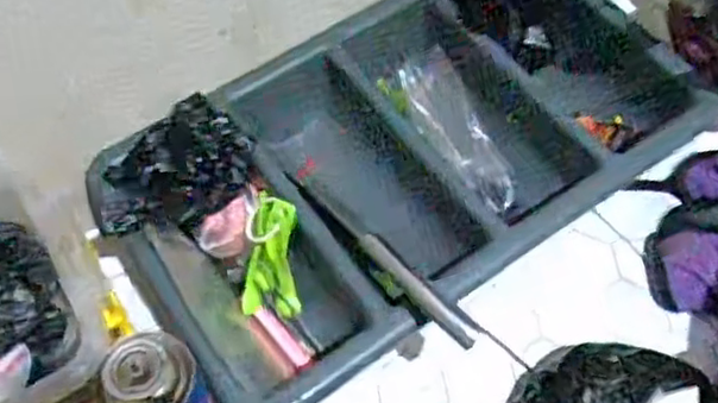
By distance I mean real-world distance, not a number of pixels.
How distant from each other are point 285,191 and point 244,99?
120 millimetres

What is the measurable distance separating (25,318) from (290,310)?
0.225 meters

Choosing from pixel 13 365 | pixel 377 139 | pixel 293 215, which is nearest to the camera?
pixel 13 365

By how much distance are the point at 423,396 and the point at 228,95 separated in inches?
13.06

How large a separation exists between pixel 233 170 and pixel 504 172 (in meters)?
0.254

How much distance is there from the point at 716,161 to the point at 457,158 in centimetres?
25.1

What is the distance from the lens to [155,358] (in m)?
0.522

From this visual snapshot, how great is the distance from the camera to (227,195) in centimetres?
68.6

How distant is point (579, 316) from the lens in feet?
2.369

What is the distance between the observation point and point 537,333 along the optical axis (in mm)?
716

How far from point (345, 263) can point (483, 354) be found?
0.149 meters

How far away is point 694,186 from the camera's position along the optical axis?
75.5 centimetres

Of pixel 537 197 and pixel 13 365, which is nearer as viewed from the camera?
pixel 13 365

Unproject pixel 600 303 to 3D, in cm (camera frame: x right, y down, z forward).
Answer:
(22.4, 9.5, 72.6)

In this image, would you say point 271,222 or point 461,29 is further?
point 461,29

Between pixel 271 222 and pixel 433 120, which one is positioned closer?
pixel 271 222

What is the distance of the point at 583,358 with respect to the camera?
2.050ft

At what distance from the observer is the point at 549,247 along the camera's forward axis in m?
0.750

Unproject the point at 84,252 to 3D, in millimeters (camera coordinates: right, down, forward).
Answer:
(-199, 37, 569)

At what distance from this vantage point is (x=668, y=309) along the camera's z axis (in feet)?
2.318

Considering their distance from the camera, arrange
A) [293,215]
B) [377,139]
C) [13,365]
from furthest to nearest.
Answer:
[377,139], [293,215], [13,365]

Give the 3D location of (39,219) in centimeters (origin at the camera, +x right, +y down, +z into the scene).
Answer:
(-23.0, 1.3, 56.3)

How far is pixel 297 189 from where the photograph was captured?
2.242ft
